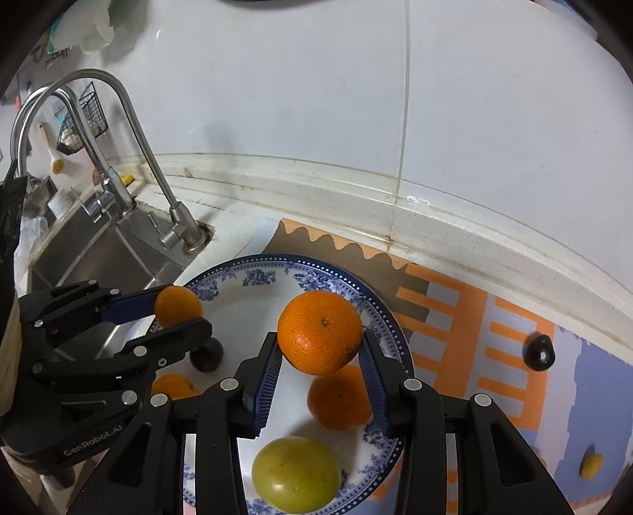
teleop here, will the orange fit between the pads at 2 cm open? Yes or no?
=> No.
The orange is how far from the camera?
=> 9.8 cm.
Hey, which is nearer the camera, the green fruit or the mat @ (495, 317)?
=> The green fruit.
